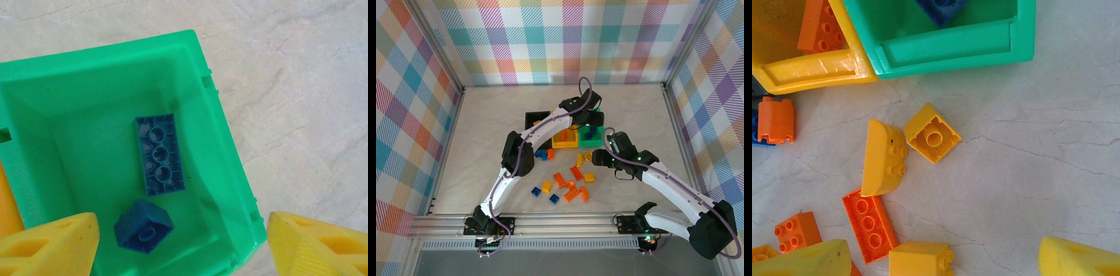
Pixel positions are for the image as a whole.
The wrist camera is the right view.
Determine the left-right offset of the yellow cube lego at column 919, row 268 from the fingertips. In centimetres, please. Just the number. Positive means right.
-1.6
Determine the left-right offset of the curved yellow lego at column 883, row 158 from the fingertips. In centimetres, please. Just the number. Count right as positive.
-4.5
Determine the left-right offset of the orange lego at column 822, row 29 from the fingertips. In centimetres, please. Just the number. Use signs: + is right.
-10.8
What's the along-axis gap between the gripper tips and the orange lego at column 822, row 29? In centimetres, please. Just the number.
18.7
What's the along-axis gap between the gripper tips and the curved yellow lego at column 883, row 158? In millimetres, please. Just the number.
109
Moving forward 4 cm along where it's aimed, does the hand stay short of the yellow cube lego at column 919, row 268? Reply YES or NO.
YES
